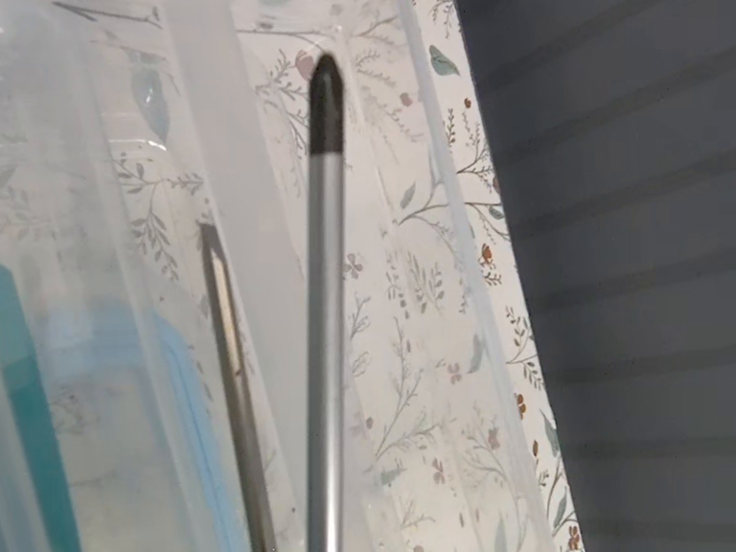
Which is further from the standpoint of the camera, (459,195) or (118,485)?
(459,195)

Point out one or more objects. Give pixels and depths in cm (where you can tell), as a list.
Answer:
- clear lid (455, 438)
- screwdriver (327, 388): 8.2 cm

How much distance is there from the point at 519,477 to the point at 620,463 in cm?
13.5

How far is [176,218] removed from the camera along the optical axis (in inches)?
10.15

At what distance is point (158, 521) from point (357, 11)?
278mm

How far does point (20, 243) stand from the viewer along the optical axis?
209 mm

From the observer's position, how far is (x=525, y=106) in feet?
1.702

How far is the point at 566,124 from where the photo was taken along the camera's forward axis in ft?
1.637

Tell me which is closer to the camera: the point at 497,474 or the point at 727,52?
the point at 497,474

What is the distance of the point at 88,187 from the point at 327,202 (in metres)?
0.182

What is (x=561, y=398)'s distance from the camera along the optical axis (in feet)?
1.710

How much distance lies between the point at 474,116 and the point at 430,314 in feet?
0.496

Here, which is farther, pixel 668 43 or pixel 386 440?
pixel 668 43

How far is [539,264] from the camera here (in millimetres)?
523

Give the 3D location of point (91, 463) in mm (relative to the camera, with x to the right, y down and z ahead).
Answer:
(-95, 60, 210)

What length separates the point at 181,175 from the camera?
0.865 feet

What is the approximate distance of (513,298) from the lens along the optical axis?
0.441 meters

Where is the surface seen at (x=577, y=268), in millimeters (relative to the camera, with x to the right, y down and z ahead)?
(155, -3, 503)
